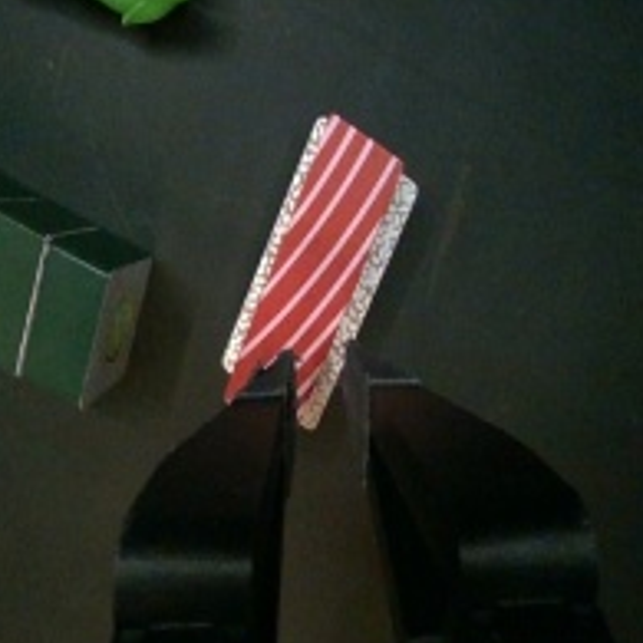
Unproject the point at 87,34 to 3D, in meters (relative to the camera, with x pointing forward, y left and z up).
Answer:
(0.177, 0.083, 0.076)

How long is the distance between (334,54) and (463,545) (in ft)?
0.46

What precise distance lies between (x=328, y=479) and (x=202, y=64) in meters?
0.12

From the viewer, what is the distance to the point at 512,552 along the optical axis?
0.07 m

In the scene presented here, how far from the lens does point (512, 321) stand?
0.18 m

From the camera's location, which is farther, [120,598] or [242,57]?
[242,57]

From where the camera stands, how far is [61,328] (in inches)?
6.07

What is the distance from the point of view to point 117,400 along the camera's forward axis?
0.19 meters

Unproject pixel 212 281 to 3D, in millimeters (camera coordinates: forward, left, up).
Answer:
(187, 40, 11)

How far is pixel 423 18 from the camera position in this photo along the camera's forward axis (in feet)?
0.57

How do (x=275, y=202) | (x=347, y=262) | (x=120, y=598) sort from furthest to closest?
1. (x=275, y=202)
2. (x=347, y=262)
3. (x=120, y=598)

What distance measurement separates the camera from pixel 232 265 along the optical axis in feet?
0.61

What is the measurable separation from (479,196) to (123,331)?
0.419 feet

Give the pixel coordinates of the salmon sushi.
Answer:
(324,252)

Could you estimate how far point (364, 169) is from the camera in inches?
6.05

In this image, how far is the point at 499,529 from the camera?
0.07m

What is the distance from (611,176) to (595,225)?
13 mm
